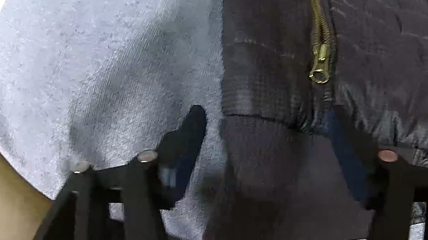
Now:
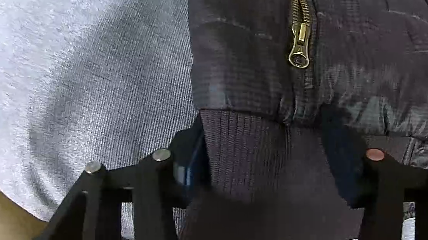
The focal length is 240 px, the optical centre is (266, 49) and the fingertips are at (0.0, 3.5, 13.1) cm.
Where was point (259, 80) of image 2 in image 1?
[282, 92]
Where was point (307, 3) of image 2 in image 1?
[327, 25]
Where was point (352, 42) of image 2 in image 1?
[367, 61]
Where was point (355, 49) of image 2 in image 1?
[370, 67]
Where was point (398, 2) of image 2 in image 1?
[411, 23]
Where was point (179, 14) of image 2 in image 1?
[213, 32]
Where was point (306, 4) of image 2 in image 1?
[327, 26]
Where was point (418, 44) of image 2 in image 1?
out of view
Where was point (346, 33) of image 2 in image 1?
[362, 54]
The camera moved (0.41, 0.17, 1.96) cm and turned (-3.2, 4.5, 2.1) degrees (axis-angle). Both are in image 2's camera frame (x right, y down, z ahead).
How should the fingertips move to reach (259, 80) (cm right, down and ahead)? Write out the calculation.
Match in image 1: (282, 92)
Lens distortion: small
Corrected for the turn = (282, 92) rotated by (3.2, -4.5, -2.1) degrees = (264, 78)
Disparity in x = 264 − 259 = 5 px, too small to triangulate
Estimated depth ≈ 10.8 cm
Right of the camera = (x − centre x) × depth / focal length = (259 − 266) × 10.8 / 240 = -0.3 cm
Down from the camera = (y − centre y) × depth / focal length = (80 − 49) × 10.8 / 240 = 1.4 cm
From the fingertips = (right, down, depth) − fingertips = (-0.3, 1.4, 10.8) − (0.0, 3.5, 13.1) = (-0.3, -2.1, -2.3) cm
Between the fingers? no
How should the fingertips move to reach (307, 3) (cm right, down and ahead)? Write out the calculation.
Match in image 1: (327, 25)
Lens distortion: small
Corrected for the turn = (327, 25) rotated by (3.2, -4.5, -2.1) degrees = (307, 10)
Disparity in y = 10 − 3 = 7 px, too small to triangulate
Estimated depth ≈ 15.1 cm
Right of the camera = (x − centre x) × depth / focal length = (307 − 266) × 15.1 / 240 = 2.6 cm
Down from the camera = (y − centre y) × depth / focal length = (3 − 49) × 15.1 / 240 = -2.9 cm
From the fingertips = (right, down, depth) − fingertips = (2.6, -2.9, 15.1) − (0.0, 3.5, 13.1) = (2.6, -6.4, 2.0) cm
Between the fingers? no
